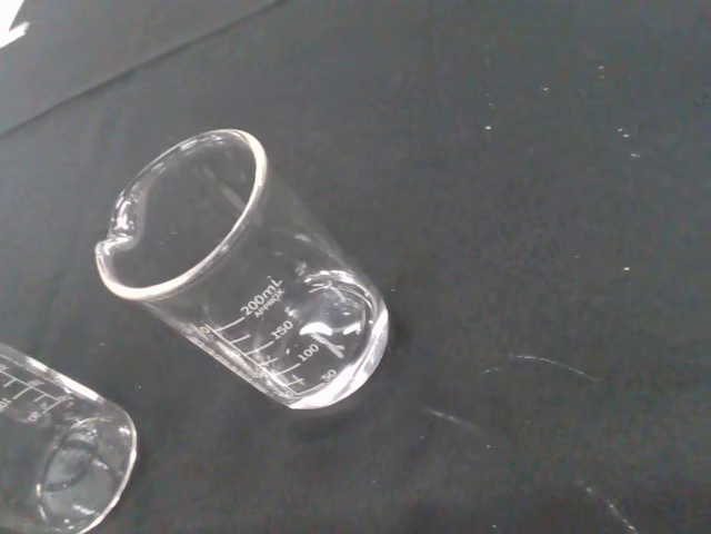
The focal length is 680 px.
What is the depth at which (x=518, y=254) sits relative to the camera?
10.58 inches

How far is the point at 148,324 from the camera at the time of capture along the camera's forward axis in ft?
1.152

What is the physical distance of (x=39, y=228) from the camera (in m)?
0.458

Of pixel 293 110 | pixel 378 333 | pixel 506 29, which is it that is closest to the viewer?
pixel 378 333

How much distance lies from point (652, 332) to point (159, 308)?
16.1 centimetres

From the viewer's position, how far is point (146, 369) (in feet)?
1.092

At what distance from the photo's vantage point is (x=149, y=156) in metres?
0.442

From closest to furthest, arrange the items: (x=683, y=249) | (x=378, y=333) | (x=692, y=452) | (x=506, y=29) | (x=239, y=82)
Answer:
(x=692, y=452) < (x=683, y=249) < (x=378, y=333) < (x=506, y=29) < (x=239, y=82)

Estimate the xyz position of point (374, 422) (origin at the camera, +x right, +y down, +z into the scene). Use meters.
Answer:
(0.006, 0.058, 0.257)

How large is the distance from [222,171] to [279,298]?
0.166 ft

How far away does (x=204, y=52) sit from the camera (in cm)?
48.4

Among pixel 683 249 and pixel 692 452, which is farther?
pixel 683 249

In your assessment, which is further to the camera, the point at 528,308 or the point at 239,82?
the point at 239,82

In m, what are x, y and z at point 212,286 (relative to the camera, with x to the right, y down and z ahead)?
(-0.045, 0.006, 0.208)

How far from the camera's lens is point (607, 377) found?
22.5 centimetres

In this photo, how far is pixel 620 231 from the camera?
0.253 m

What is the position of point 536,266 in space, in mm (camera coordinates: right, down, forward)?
(68, 0, 262)

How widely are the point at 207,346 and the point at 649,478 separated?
0.147m

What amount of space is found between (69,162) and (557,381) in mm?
392

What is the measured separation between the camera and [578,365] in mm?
232

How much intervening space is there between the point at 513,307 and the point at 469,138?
0.318 ft

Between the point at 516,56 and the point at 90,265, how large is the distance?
267 mm

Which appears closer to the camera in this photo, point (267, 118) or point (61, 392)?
point (61, 392)
